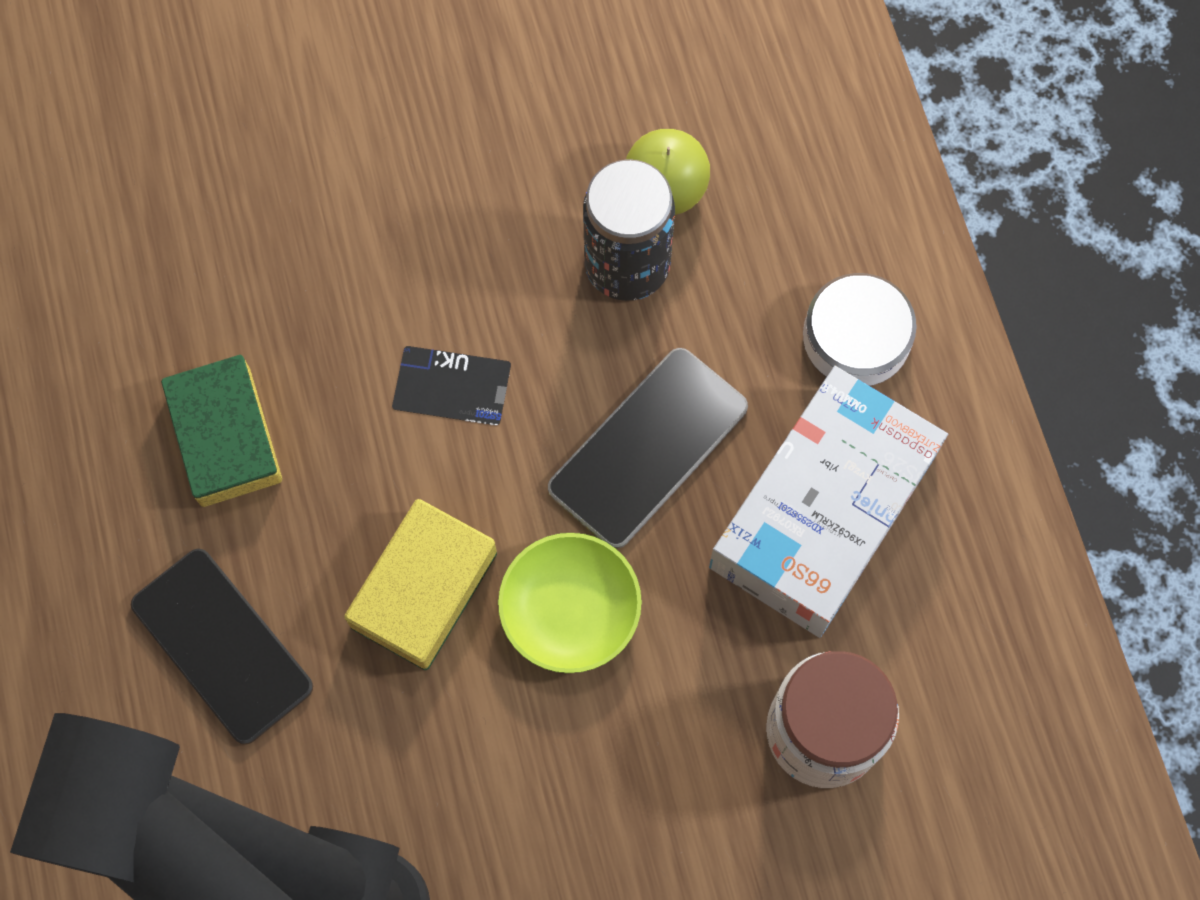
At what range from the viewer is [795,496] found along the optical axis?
4.381 feet

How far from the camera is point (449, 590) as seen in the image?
1.337 meters

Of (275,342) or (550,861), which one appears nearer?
(550,861)

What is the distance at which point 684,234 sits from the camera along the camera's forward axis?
146.2cm

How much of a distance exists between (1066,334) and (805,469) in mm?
1016

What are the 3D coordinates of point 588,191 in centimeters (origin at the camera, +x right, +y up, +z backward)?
(-0.9, 19.1, -134.1)

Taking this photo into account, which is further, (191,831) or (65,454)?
(65,454)

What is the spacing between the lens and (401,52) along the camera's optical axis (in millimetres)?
1514

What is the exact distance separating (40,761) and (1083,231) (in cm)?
176.7

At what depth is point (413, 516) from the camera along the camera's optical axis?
1.354 meters

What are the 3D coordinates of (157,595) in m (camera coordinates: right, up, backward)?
(-0.333, -0.109, -1.364)

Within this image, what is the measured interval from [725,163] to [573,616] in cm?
39.8

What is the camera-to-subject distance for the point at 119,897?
1305 millimetres

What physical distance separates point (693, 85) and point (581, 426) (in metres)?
0.312

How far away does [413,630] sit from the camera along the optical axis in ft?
4.356

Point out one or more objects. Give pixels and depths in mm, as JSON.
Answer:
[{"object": "sponge", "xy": [421, 584], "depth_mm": 1338}]

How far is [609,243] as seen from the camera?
53.02 inches

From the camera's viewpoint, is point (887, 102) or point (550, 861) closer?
point (550, 861)
